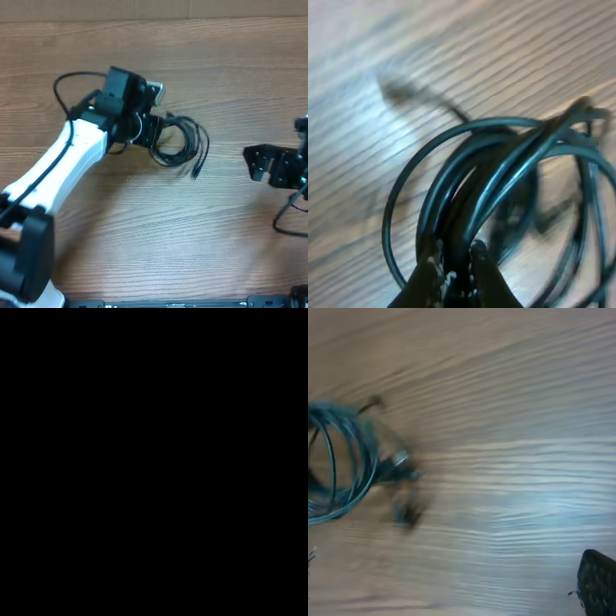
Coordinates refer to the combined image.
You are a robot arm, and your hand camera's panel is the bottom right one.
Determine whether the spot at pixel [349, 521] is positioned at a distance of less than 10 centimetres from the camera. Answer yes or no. No.
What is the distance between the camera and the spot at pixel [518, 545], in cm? 26.6
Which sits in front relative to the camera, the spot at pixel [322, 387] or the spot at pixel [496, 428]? spot at pixel [496, 428]
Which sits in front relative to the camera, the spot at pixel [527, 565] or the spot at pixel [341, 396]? spot at pixel [527, 565]
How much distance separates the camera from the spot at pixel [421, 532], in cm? 30.3
